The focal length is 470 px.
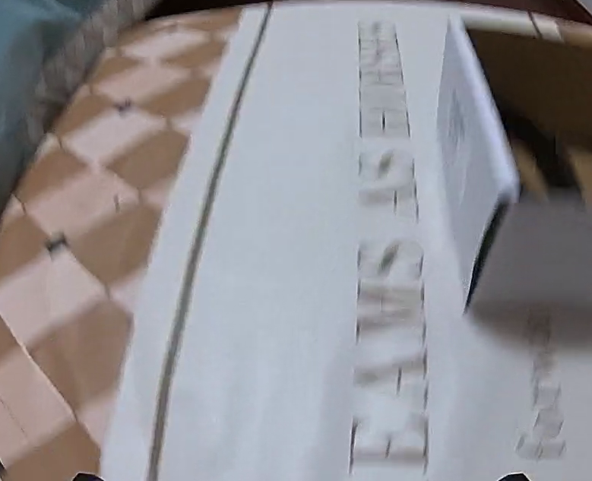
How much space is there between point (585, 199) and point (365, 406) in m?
0.160

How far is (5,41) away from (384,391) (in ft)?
1.167

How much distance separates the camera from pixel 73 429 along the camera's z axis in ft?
0.542

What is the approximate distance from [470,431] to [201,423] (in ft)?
0.330

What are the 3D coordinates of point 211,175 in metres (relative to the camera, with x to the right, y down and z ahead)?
(-0.044, -0.036, 0.245)

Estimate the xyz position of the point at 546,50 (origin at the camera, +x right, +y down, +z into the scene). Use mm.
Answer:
(122, -102, 197)

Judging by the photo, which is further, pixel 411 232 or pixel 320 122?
pixel 320 122

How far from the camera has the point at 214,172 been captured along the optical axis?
24.6 centimetres

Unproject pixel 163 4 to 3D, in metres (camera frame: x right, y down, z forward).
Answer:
(-0.475, -0.893, 1.522)

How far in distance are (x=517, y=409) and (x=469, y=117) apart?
4.43 inches

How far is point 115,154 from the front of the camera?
269 millimetres

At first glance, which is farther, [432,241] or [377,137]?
[377,137]

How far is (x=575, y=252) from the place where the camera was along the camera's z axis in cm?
14.0

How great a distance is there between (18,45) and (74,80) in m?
0.119

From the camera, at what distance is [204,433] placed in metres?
0.160

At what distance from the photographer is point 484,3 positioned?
1.336 meters

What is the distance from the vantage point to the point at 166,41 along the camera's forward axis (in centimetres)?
35.9

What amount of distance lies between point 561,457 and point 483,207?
0.316ft

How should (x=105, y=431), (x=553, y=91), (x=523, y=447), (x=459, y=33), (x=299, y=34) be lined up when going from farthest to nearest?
(x=299, y=34) → (x=553, y=91) → (x=459, y=33) → (x=105, y=431) → (x=523, y=447)

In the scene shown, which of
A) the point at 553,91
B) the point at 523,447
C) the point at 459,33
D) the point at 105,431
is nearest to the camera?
the point at 523,447

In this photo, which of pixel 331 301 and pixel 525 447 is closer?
pixel 525 447

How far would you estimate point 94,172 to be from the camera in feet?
0.859

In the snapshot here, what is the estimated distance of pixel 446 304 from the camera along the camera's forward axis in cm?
18.3
